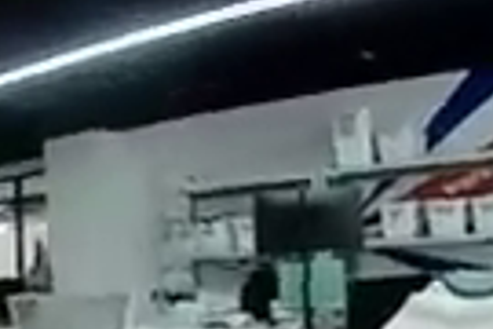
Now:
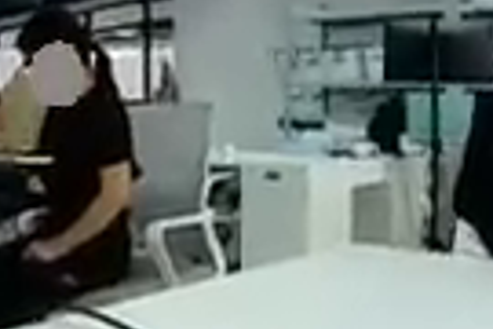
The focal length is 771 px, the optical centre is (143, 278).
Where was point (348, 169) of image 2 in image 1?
out of view
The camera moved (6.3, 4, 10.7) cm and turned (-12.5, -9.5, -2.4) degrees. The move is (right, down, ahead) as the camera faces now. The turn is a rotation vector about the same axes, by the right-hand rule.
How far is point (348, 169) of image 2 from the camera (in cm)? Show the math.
Match in image 1: out of view, so can't triangulate
Depth ~ 359.0 cm
